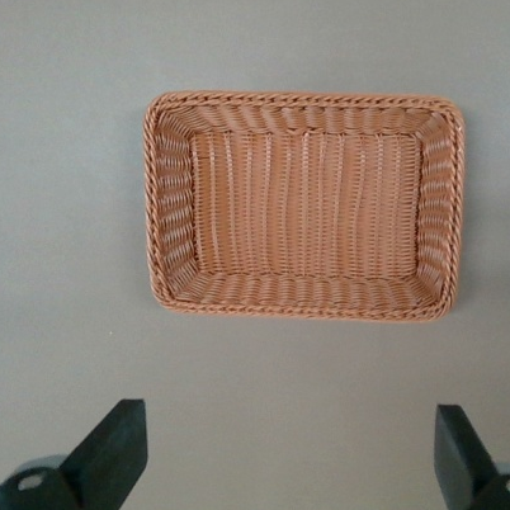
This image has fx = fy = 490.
Check the distance from my fingertips to the basket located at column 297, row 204.
A) 44.2 cm B) 28.2 cm
Answer:
A
